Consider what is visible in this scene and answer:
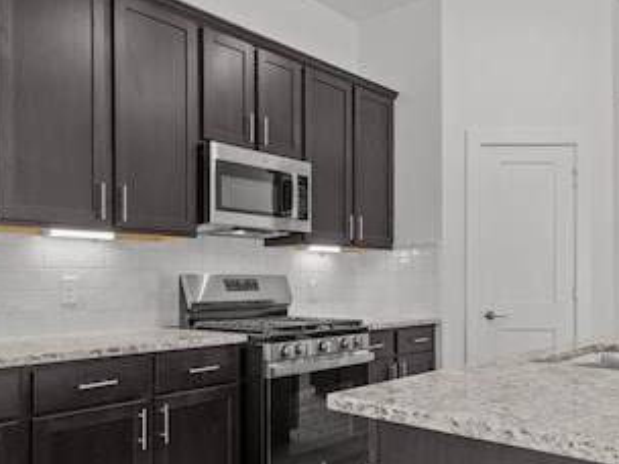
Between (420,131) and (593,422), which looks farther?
(420,131)

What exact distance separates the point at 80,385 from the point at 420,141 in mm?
2908

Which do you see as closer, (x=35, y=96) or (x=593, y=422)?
(x=593, y=422)

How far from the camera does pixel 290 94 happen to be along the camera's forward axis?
3.66 meters

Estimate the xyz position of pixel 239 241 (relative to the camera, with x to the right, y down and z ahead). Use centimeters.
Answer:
(-42, 6, 371)

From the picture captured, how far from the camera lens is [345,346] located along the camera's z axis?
3.24m

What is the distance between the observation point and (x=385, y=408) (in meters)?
1.13

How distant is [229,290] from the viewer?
11.4ft

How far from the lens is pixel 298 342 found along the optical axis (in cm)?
294

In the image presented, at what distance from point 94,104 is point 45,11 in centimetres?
38

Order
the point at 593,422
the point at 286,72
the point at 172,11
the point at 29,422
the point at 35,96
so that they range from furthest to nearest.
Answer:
the point at 286,72 → the point at 172,11 → the point at 35,96 → the point at 29,422 → the point at 593,422

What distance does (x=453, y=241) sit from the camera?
424 centimetres

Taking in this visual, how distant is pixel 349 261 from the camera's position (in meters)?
4.47

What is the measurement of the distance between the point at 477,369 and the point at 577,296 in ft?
9.27

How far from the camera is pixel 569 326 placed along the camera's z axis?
412 centimetres

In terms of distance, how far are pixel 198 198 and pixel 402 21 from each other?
2300 millimetres

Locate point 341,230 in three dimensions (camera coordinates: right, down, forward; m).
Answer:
(0.19, 0.01, 3.98)

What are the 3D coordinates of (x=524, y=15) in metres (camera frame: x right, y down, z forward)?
(1.38, -1.39, 4.41)

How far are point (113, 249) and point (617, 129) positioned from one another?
3.41 metres

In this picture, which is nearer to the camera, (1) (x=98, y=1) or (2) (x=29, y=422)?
(2) (x=29, y=422)

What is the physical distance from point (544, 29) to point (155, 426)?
3557 millimetres

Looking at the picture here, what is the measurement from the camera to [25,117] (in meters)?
2.42

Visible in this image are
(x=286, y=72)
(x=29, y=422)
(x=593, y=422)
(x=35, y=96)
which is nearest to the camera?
(x=593, y=422)
